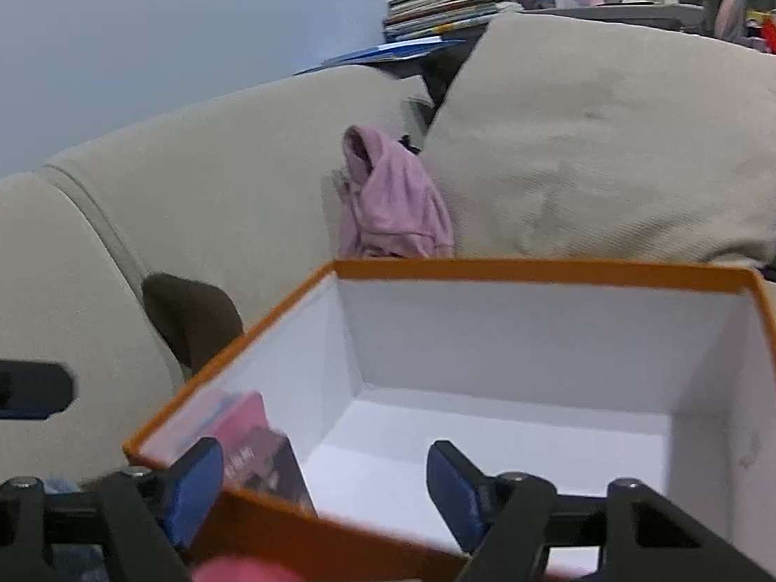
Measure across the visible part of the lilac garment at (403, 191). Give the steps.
Physical span: about 9.3 cm
Edges: (345, 191), (438, 191)
Apparent span = 438 - 345 = 93 px
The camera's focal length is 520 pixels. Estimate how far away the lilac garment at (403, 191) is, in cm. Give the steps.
Distance = focal length * physical span / apparent span = 520 * 9.3 / 93 = 52.0 cm
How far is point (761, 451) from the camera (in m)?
0.181
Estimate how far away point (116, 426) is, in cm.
33.3
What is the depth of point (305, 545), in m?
0.185
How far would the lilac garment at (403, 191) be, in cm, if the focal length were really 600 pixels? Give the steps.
Distance = focal length * physical span / apparent span = 600 * 9.3 / 93 = 60.0 cm
